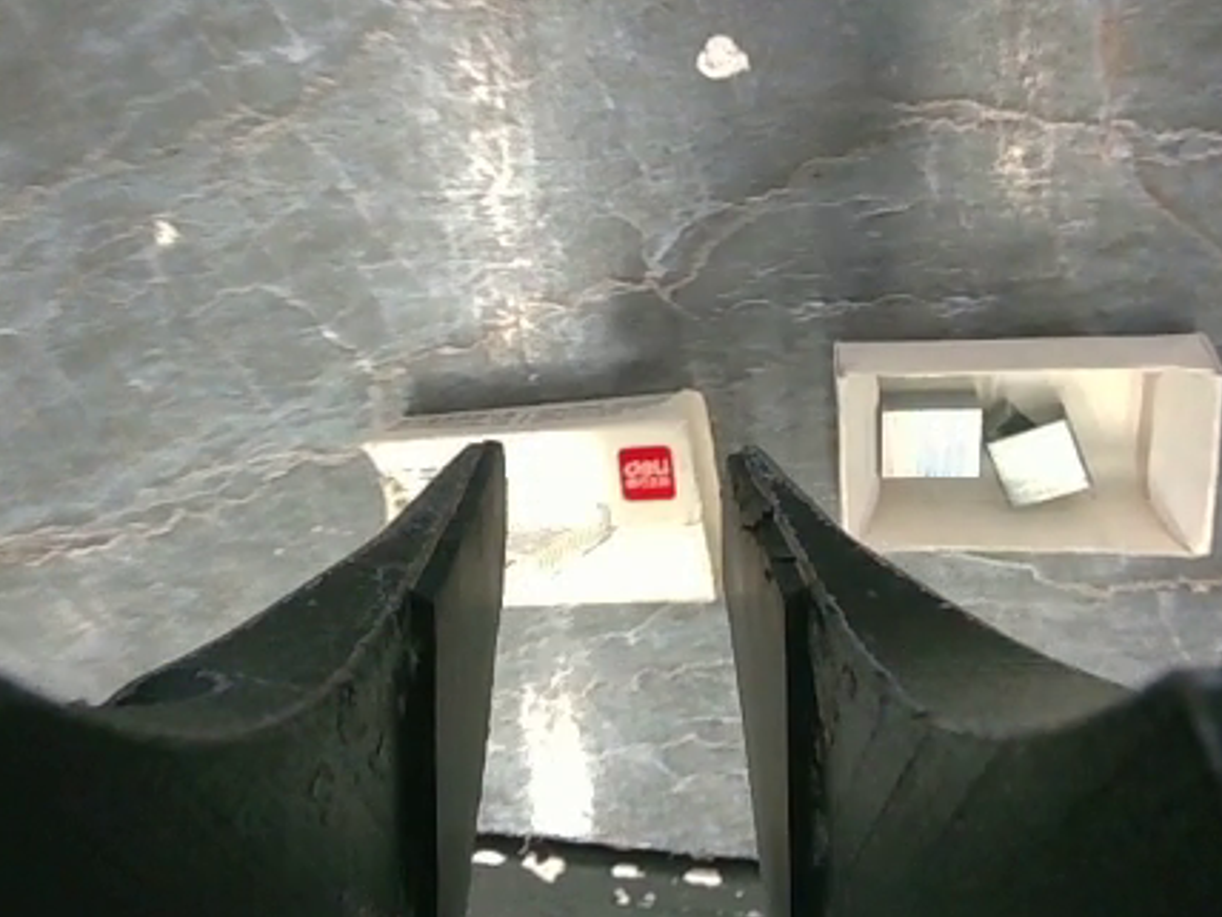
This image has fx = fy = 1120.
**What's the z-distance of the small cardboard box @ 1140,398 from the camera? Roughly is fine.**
About 6in from the camera.

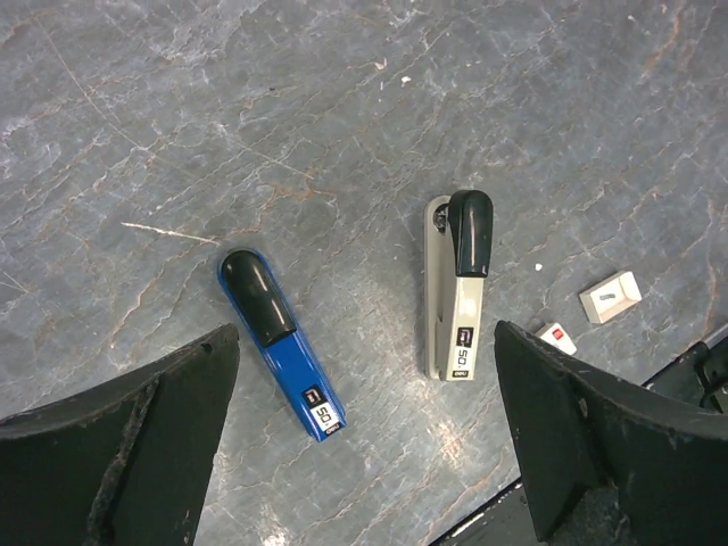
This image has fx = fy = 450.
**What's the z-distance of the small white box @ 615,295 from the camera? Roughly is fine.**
About 16in from the camera.

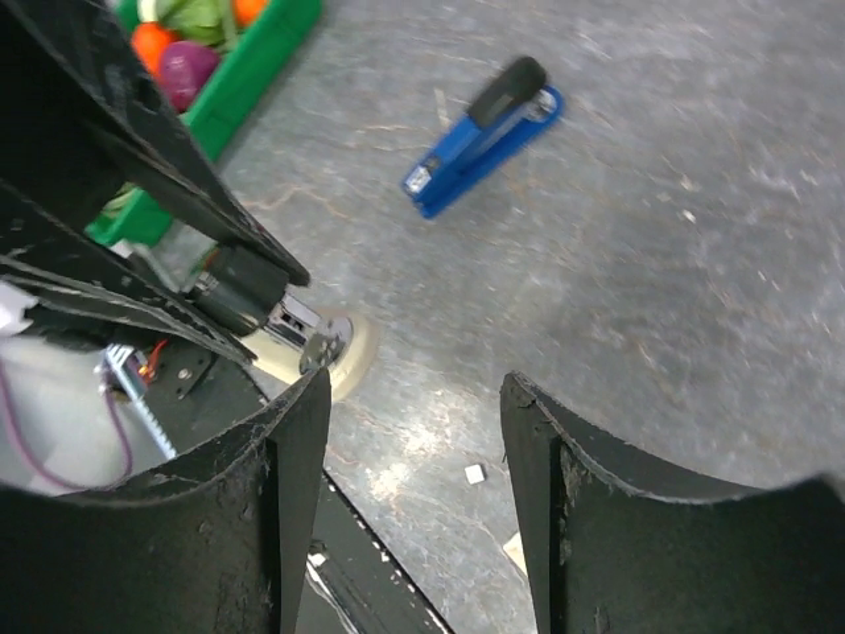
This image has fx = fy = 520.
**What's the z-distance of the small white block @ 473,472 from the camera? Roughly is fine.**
About 16in from the camera.

